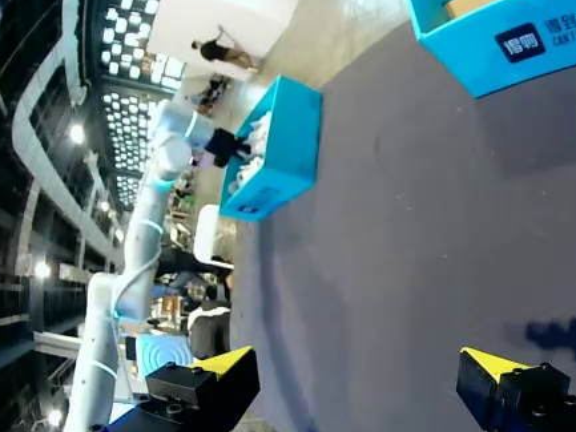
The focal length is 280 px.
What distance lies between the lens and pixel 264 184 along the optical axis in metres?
0.680

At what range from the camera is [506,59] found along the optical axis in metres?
0.231

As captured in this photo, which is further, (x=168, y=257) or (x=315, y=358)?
(x=168, y=257)

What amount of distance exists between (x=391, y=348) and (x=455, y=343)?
0.367 feet

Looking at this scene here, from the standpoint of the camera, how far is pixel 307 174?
0.659 metres

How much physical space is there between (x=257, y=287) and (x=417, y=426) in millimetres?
637

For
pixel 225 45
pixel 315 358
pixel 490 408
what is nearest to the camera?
pixel 490 408

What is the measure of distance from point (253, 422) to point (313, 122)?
3.230 meters

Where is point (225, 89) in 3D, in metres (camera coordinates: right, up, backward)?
(-2.046, 3.765, -7.704)

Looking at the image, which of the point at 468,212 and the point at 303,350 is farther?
the point at 303,350

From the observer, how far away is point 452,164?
0.339 m

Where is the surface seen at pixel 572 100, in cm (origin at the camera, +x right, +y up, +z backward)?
(32.3, 16.4, -18.4)

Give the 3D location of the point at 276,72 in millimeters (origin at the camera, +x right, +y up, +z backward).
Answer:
(-326, 2402, -4283)

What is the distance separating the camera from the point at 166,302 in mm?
4019

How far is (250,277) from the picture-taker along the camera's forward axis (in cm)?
92.6

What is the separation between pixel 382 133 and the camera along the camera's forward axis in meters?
0.492

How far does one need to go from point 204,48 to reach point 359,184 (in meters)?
6.146

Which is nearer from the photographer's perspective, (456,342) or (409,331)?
(456,342)

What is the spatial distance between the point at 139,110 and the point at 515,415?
347.85 inches

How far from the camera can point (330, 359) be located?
0.482 metres

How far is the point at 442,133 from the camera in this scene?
0.366m

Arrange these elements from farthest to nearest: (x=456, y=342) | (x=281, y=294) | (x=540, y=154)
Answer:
(x=281, y=294) > (x=456, y=342) > (x=540, y=154)

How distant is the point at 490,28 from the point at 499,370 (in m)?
0.340
